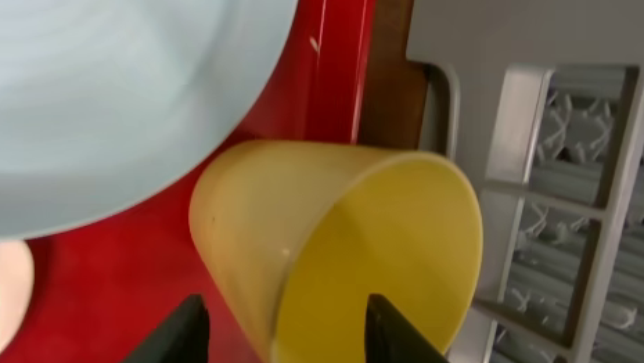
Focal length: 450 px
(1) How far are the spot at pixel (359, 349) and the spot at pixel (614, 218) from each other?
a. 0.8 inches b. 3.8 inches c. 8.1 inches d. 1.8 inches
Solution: b
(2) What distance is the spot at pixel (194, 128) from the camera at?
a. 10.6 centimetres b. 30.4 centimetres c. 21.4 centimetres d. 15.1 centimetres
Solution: d
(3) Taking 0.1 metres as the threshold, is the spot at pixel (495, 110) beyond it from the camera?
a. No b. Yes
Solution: b
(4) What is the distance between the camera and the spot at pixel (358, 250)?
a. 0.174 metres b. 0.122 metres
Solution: a
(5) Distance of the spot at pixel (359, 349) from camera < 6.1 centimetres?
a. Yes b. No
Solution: b
